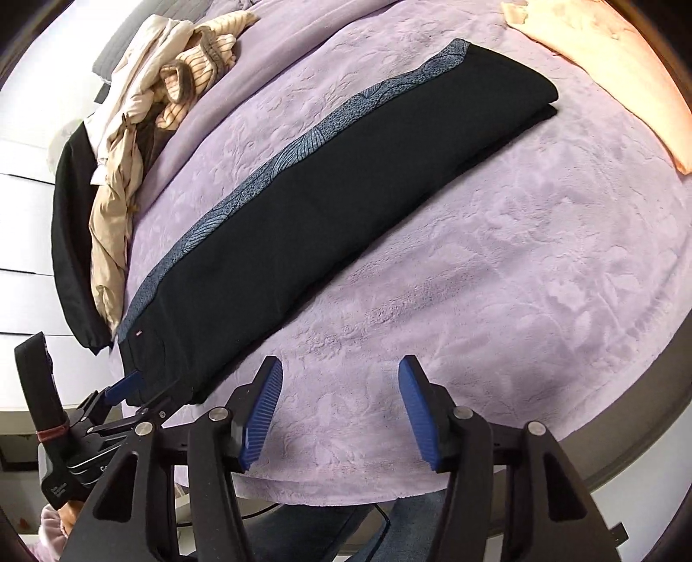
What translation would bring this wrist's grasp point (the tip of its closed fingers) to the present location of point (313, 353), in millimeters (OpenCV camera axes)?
(-26, 18, 106)

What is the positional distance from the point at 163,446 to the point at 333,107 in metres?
0.336

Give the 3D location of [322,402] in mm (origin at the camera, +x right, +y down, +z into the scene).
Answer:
(-16, 97, 224)

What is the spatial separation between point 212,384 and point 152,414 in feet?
0.580

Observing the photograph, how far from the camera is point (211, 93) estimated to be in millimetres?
349

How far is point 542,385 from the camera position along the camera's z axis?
0.145 m

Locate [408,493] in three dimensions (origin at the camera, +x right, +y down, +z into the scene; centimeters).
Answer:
(5.8, 17.1, 17.6)

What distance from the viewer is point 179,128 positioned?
387 millimetres

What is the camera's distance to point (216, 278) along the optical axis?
28.2cm

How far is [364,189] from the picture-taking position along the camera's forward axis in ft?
0.713

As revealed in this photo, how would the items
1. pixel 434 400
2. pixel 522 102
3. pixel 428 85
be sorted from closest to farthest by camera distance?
1. pixel 434 400
2. pixel 522 102
3. pixel 428 85

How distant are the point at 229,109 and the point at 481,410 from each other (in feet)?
1.674

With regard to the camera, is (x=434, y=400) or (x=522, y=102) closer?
(x=434, y=400)

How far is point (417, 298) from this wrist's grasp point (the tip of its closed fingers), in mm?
96

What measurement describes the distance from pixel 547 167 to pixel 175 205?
0.513 metres

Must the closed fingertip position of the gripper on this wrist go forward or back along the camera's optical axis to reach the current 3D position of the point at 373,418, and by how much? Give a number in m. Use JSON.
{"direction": "forward", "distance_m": 0.070}

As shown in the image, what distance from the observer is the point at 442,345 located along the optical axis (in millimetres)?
186

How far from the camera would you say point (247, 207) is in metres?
0.272

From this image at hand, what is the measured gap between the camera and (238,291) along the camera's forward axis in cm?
26.6

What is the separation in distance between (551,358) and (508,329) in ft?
0.140

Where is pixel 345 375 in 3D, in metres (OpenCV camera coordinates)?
(0.003, 0.070, 0.219)

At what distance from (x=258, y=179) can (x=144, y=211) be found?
1.215 feet

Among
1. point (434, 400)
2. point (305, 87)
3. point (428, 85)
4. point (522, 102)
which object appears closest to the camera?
point (434, 400)

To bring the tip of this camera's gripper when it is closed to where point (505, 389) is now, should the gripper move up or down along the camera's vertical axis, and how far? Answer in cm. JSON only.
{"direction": "down", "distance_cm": 3.3}

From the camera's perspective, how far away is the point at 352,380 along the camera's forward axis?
0.705 feet

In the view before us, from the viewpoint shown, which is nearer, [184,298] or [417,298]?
[417,298]

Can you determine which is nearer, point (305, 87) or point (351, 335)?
point (351, 335)
